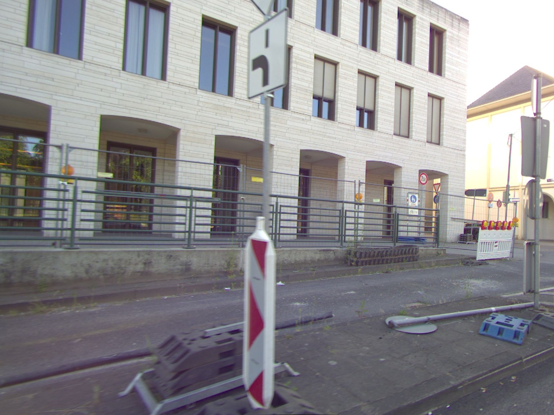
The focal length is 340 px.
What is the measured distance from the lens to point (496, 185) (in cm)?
2864

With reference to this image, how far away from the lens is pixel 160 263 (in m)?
6.74

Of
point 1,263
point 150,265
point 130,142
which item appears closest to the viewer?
point 1,263

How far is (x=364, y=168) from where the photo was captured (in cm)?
1935

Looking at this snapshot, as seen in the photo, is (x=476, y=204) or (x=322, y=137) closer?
(x=322, y=137)

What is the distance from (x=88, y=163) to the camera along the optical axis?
1077 centimetres

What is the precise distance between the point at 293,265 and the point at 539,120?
5417mm

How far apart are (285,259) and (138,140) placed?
9.15 m

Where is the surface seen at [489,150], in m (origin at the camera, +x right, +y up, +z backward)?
(19.13, 4.92, -29.48)

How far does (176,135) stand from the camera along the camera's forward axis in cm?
1226

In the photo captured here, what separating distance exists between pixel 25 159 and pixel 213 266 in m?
20.8

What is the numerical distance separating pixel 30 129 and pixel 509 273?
15.8 m

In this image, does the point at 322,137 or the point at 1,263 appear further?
the point at 322,137

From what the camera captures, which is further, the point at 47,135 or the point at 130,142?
the point at 130,142

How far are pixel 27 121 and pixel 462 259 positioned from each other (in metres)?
15.2

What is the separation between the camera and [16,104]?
11.2 meters

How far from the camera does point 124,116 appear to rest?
456 inches

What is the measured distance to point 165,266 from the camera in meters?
6.75

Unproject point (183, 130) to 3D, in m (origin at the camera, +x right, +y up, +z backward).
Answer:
(-3.20, 2.54, -12.04)

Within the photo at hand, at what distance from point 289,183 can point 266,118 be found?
11042 millimetres

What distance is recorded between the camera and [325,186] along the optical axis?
1822cm

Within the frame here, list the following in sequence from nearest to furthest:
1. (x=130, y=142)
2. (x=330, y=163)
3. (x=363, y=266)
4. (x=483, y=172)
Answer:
(x=363, y=266), (x=130, y=142), (x=330, y=163), (x=483, y=172)

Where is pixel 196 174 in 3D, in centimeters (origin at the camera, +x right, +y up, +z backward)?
(-281, 110, -1225)
